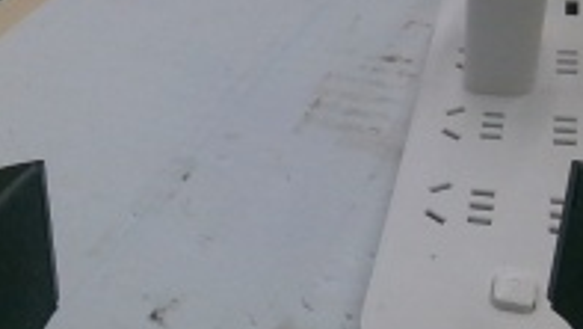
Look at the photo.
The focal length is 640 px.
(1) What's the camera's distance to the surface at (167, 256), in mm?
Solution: It's 265 mm away.
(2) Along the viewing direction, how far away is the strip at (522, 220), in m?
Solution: 0.217 m.
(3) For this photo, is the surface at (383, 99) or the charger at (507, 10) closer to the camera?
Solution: The charger at (507, 10), it seems.
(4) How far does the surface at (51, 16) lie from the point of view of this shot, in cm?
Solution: That's 43.8 cm.
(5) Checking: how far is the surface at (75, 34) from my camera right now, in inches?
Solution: 16.3 in from the camera.
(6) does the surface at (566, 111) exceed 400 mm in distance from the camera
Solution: no
